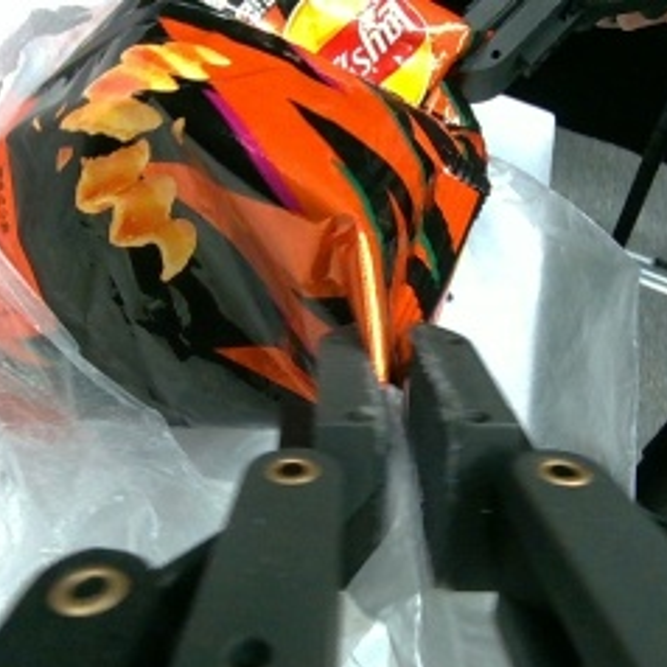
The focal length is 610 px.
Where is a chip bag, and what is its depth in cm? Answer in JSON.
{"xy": [222, 203], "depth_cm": 12.5}
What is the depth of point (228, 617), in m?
0.050
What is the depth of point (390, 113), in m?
0.150
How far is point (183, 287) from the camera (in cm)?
14.4
